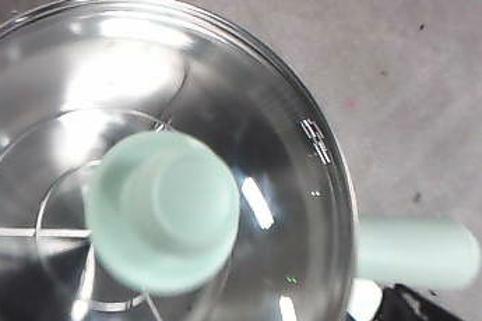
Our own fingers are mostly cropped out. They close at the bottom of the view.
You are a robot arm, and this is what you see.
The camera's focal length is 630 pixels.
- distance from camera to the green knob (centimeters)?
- approx. 16.8 cm
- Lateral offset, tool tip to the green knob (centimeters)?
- 0.7 cm to the left
